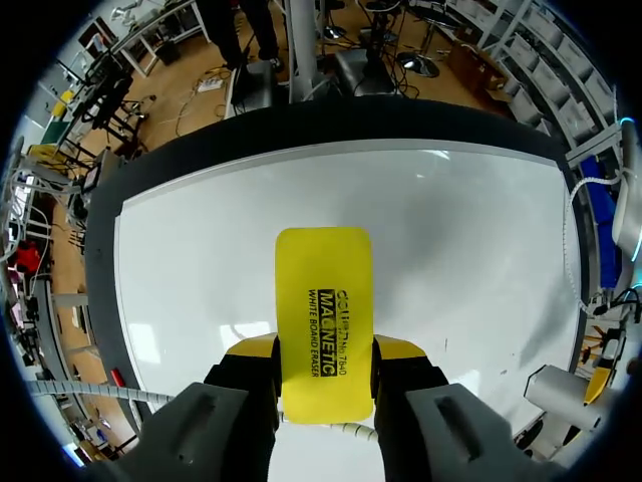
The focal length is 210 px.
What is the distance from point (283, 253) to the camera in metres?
0.097

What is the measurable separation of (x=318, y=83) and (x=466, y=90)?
54.67 inches

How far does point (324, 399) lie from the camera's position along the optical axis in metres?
0.083

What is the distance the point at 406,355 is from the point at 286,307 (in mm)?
57

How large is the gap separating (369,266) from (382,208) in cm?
12.9

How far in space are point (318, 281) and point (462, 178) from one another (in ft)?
0.761

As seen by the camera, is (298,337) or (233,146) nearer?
(298,337)

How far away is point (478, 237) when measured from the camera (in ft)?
0.671

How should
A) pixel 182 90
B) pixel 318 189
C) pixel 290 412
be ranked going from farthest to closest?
1. pixel 182 90
2. pixel 318 189
3. pixel 290 412

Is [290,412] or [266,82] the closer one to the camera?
[290,412]

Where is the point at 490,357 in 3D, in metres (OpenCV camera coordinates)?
(0.216, 0.148, 0.186)

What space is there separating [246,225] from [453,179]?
0.244 meters

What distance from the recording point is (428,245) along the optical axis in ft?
0.671

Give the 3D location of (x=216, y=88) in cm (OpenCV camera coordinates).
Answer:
(-84.0, -119.6, 111.7)

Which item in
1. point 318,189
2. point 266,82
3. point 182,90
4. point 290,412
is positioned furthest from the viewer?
point 182,90

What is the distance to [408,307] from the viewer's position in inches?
7.79

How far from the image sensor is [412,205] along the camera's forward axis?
0.210 meters

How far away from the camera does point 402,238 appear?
206mm

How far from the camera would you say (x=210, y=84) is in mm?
1105

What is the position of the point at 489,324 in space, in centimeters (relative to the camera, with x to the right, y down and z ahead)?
(20.3, 9.8, 19.2)

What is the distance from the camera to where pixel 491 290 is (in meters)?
0.197

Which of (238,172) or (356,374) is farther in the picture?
(238,172)

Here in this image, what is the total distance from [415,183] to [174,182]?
30.1 centimetres
